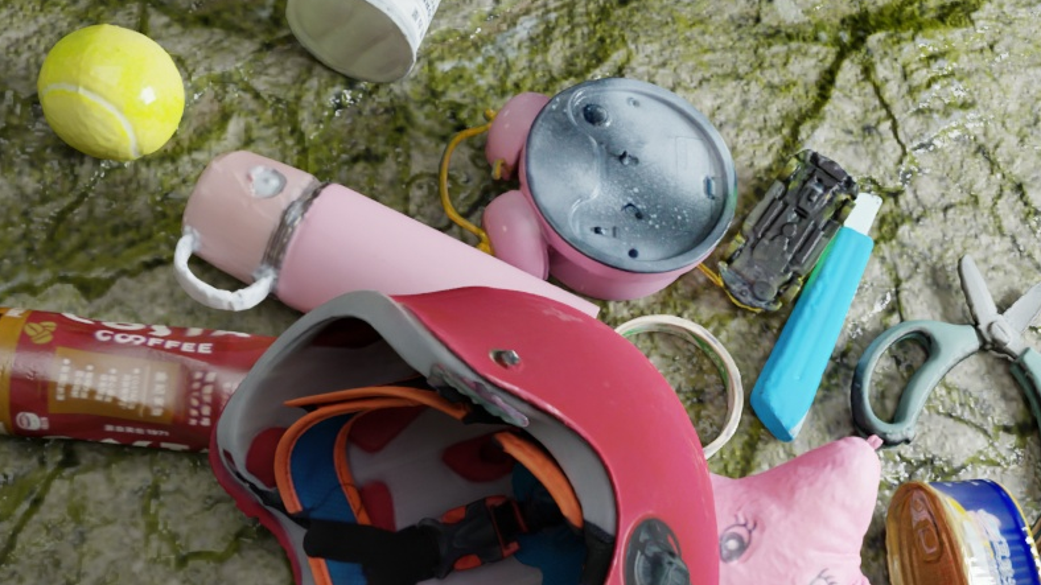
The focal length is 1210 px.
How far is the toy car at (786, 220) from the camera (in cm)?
70.0
